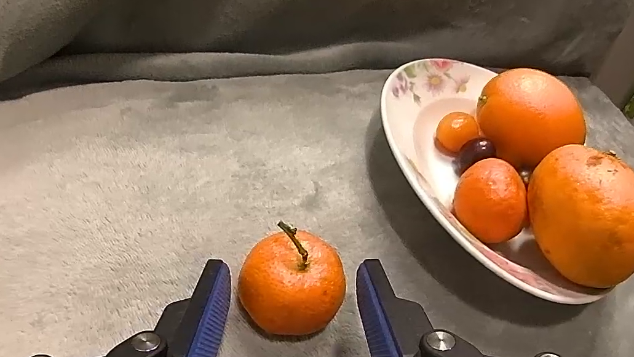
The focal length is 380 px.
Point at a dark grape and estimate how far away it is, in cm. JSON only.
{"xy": [476, 150], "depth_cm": 18.9}
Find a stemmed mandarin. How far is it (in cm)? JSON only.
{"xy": [291, 290], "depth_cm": 11.2}
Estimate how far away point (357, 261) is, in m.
0.153
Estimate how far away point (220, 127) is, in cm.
18.9
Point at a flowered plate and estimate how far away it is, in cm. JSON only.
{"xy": [403, 107], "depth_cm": 19.5}
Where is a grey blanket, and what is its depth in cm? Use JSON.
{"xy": [55, 194], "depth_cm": 14.1}
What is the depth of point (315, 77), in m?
0.240
